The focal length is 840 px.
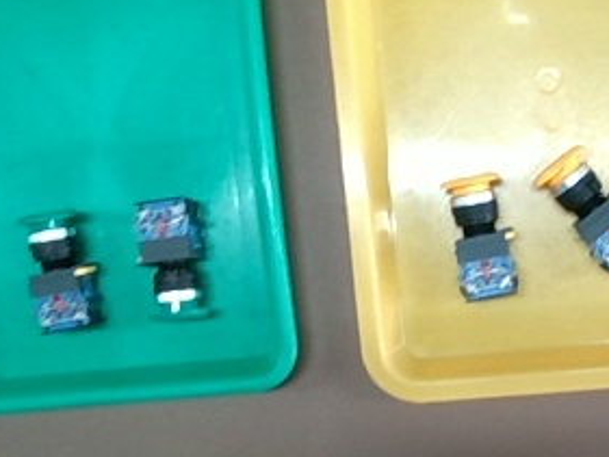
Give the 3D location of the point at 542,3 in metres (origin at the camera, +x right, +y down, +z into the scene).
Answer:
(0.151, -0.143, 0.527)

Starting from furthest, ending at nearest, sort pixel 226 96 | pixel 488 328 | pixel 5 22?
1. pixel 5 22
2. pixel 226 96
3. pixel 488 328

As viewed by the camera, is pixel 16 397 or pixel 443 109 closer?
pixel 443 109

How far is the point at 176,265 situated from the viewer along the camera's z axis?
564mm

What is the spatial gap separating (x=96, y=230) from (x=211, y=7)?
167 millimetres

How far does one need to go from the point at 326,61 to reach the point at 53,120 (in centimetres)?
19.0

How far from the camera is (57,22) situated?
1.999 ft

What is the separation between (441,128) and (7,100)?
0.294m

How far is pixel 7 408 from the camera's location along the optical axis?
595 mm

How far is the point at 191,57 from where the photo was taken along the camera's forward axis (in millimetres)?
585

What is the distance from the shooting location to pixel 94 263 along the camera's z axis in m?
0.601

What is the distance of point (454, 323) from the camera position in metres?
0.541

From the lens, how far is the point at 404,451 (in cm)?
54.9

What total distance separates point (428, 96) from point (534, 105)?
0.068m

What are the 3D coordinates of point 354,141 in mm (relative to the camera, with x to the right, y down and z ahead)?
(33, -54, 537)

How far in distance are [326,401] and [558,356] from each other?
0.158 metres

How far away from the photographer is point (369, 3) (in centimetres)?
55.1

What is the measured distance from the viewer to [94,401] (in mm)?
580

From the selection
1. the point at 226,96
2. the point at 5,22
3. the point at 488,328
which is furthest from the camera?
the point at 5,22

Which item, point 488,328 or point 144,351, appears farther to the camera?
point 144,351

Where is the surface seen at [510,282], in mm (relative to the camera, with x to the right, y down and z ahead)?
(127, 33, 505)

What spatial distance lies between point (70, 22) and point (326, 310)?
256 millimetres

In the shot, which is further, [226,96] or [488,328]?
[226,96]
